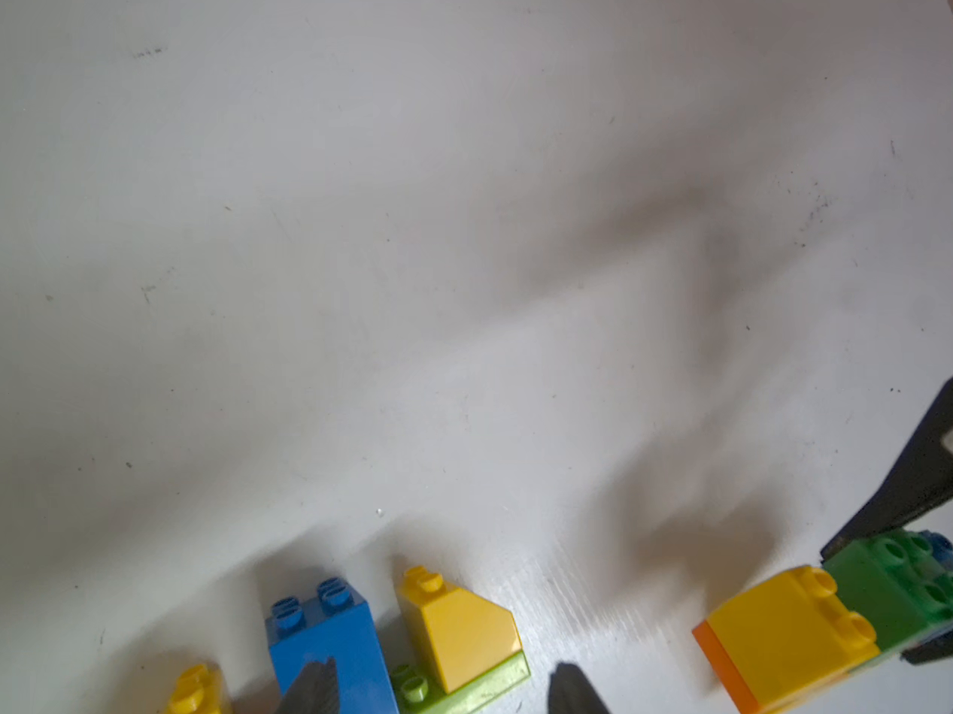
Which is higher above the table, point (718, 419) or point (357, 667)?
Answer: Point (357, 667)
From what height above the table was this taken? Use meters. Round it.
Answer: 0.20 m
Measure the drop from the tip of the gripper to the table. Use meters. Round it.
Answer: 0.10 m
